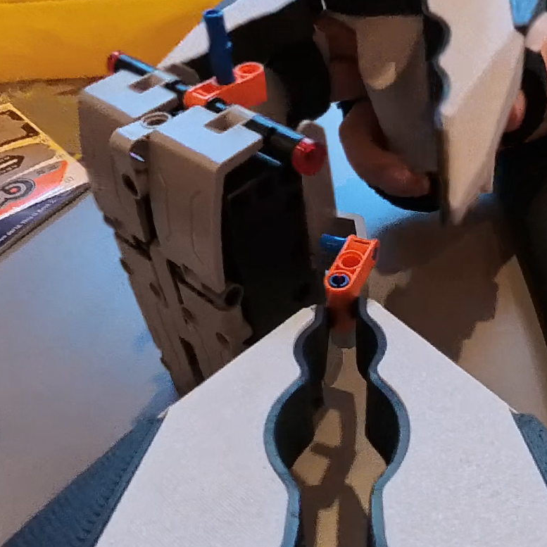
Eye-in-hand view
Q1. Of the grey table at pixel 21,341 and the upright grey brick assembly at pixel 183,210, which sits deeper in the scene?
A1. The grey table.

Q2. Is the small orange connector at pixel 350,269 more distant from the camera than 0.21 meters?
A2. No.

